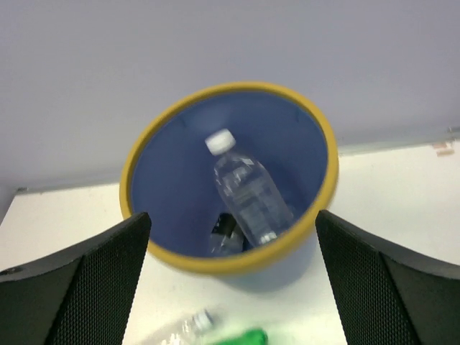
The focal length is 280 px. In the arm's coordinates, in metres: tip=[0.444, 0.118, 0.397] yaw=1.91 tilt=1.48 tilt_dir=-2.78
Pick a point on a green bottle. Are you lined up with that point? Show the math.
Green bottle: pixel (257, 334)
Where the gripper would land if lowered straight down: (293, 317)
Error right in the image ≈ -0.051 m
Error up in the image ≈ -0.028 m
Image right, in the arm's axes = (cos(yaw), sin(yaw)) = (cos(1.91), sin(1.91)) = (-0.333, 0.943)
Image up, in the arm's axes = (-sin(yaw), cos(yaw)) = (-0.943, -0.333)
Move = error right × image right + error up × image up = -0.051 × (-0.333, 0.943) + (-0.028) × (-0.943, -0.333) = (0.043, -0.039) m
New position = tip + move = (0.444, 0.118) + (0.043, -0.039) = (0.487, 0.079) m
Length of the move = √(0.043² + (-0.039)²) = 0.058 m
Lined up (within 0.02 m)? 0.058 ≥ 0.02, so no
